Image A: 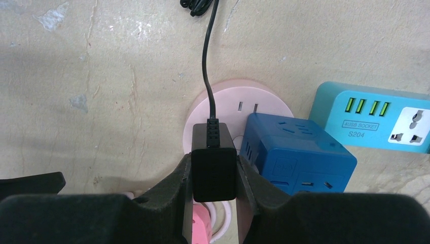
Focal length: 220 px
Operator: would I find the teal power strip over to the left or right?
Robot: right
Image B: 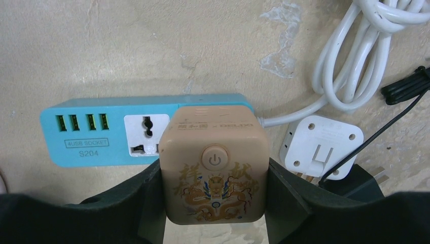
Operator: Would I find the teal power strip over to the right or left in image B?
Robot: left
